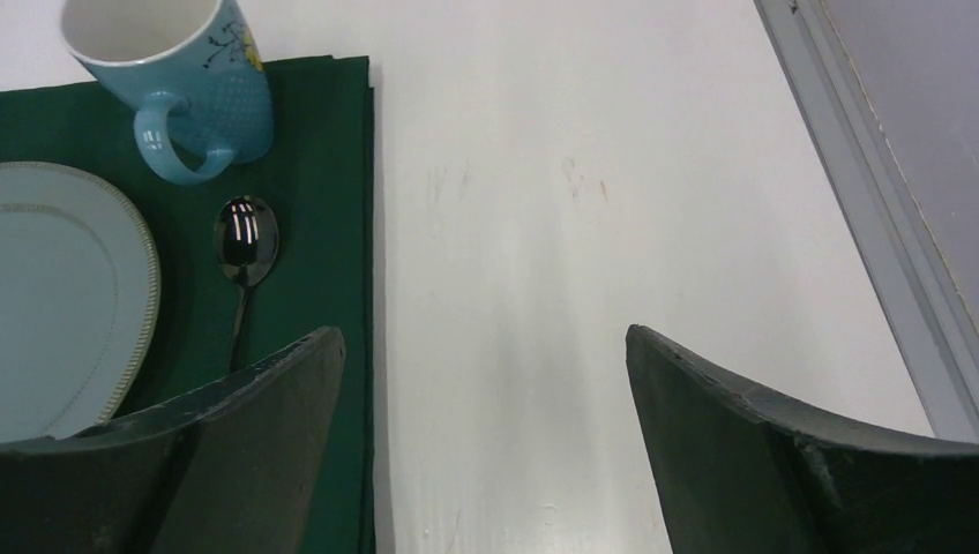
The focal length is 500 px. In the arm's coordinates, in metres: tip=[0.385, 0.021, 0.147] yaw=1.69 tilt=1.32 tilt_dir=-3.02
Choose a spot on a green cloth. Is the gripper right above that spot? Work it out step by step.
Green cloth: at (66, 124)
Where the gripper would land: (488, 413)
Gap right in the picture ≈ -0.298 m
Gap up in the picture ≈ 0.198 m
Picture right, in the arm's axes = (cos(yaw), sin(yaw)) = (cos(1.69), sin(1.69)) = (-0.119, 0.993)
Picture up, in the arm's axes = (-sin(yaw), cos(yaw)) = (-0.993, -0.119)
Move = gap right × picture right + gap up × picture up = -0.298 × (-0.119, 0.993) + 0.198 × (-0.993, -0.119) = (-0.161, -0.319) m
New position = tip + move = (0.385, 0.021) + (-0.161, -0.319) = (0.224, -0.298) m
Length of the move = √((-0.161)² + (-0.319)²) = 0.357 m
Lined up (within 0.02 m)? 0.357 ≥ 0.02, so no
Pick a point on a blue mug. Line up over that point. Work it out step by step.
Blue mug: at (213, 97)
Where the gripper would land: (488, 413)
Gap right in the picture ≈ -0.147 m
Gap up in the picture ≈ 0.154 m
Picture right, in the arm's axes = (cos(yaw), sin(yaw)) = (cos(1.69), sin(1.69)) = (-0.119, 0.993)
Picture up, in the arm's axes = (-sin(yaw), cos(yaw)) = (-0.993, -0.119)
Move = gap right × picture right + gap up × picture up = -0.147 × (-0.119, 0.993) + 0.154 × (-0.993, -0.119) = (-0.135, -0.164) m
New position = tip + move = (0.385, 0.021) + (-0.135, -0.164) = (0.250, -0.143) m
Length of the move = √((-0.135)² + (-0.164)²) = 0.212 m
Lined up before the move (within 0.02 m)? 0.212 ≥ 0.02, so no
